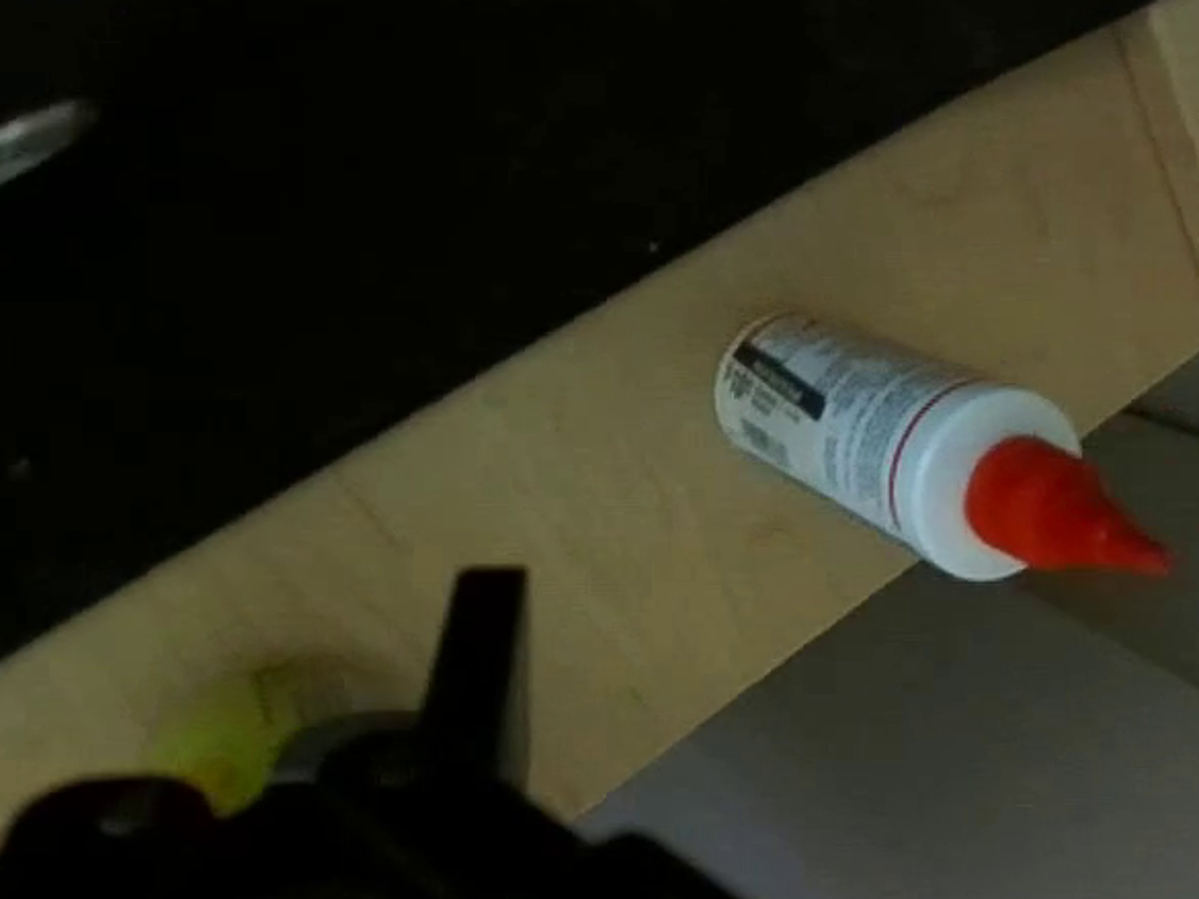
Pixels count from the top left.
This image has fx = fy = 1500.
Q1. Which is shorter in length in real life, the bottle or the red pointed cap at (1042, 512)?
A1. The red pointed cap.

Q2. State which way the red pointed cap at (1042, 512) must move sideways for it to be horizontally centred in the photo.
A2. Left.

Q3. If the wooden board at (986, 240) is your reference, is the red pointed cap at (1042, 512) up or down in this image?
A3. Down.

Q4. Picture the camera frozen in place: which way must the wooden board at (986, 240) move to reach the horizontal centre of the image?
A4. Left.

